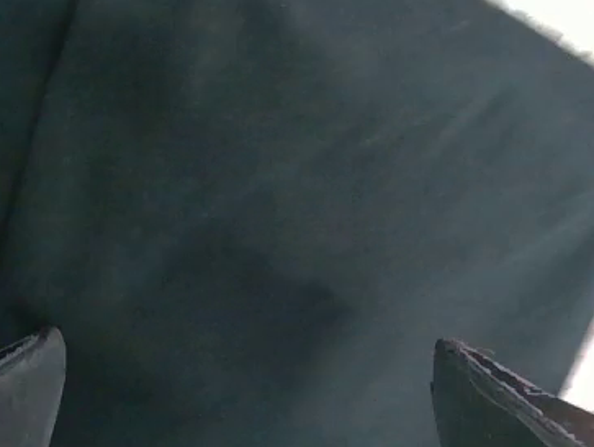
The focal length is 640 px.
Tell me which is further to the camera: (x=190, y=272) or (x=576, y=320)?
(x=576, y=320)

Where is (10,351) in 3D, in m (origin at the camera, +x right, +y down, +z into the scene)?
(-0.057, 0.025, 0.124)

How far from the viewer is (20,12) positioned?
0.124 metres

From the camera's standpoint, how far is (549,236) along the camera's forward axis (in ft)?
0.757

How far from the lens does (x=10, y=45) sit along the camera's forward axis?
0.125 metres

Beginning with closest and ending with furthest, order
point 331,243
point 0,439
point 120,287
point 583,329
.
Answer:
point 0,439 → point 120,287 → point 331,243 → point 583,329

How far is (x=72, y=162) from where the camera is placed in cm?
13.4

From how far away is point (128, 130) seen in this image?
0.449 feet

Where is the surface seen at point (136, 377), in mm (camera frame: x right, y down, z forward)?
(-40, 39, 157)

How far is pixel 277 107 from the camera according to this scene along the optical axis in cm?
15.1

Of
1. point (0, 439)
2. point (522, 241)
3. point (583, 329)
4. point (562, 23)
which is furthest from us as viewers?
point (583, 329)

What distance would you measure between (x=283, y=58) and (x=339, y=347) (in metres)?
0.088

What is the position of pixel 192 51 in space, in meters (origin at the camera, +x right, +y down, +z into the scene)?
(-0.022, -0.036, 0.136)

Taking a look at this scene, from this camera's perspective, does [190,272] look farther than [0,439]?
Yes

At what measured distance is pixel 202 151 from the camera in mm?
146

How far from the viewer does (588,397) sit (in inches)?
15.78

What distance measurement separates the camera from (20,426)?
0.119 metres

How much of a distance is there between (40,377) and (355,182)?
9.2cm

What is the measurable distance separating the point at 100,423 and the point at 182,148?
0.074 metres

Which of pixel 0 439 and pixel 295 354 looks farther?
pixel 295 354

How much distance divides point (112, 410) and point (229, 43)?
94 mm
